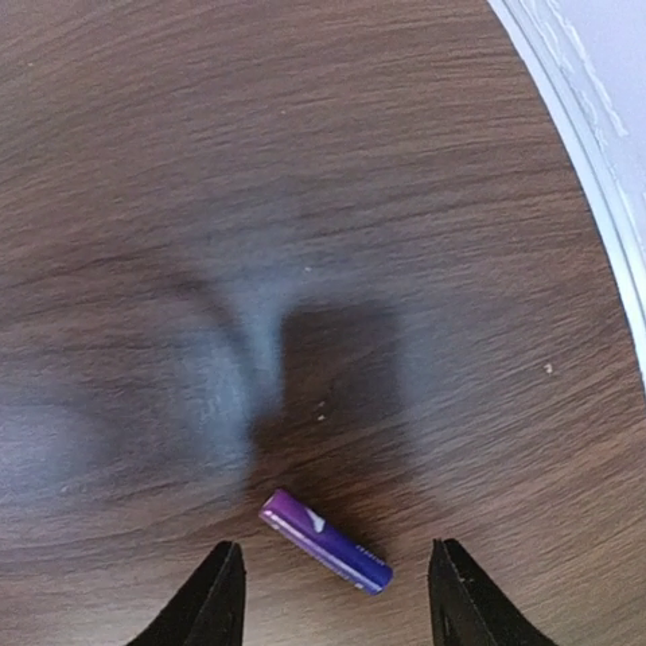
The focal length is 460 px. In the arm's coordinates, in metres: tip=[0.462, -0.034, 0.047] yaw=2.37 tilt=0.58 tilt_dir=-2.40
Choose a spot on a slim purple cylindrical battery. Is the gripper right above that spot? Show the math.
Slim purple cylindrical battery: at (285, 514)
Going straight down, the gripper lands at: (333, 529)
Gap right in the image ≈ -0.013 m
Gap up in the image ≈ 0.005 m
Image right, in the arm's axes = (cos(yaw), sin(yaw)) = (cos(2.37), sin(2.37)) = (-0.717, 0.697)
Image up, in the arm's axes = (-sin(yaw), cos(yaw)) = (-0.697, -0.717)
Move = gap right * image right + gap up * image up = -0.013 * (-0.717, 0.697) + 0.005 * (-0.697, -0.717) = (0.006, -0.013) m
Target = tip + move = (0.462, -0.034) + (0.006, -0.013) = (0.468, -0.047) m
Length of the move = sqrt(0.006^2 + (-0.013)^2) = 0.014 m
Lined up (within 0.02 m)? 0.014 < 0.02, so yes
